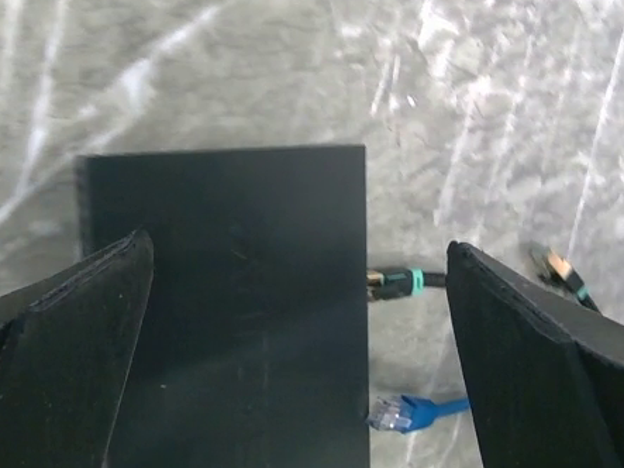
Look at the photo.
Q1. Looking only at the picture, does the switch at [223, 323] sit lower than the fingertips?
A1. Yes.

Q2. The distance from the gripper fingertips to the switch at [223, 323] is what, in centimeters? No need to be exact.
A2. About 5cm.

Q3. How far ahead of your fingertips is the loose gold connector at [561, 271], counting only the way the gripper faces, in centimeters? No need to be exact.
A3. About 7cm, forward only.

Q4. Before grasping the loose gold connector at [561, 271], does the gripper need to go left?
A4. no

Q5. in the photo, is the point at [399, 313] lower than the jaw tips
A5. Yes.

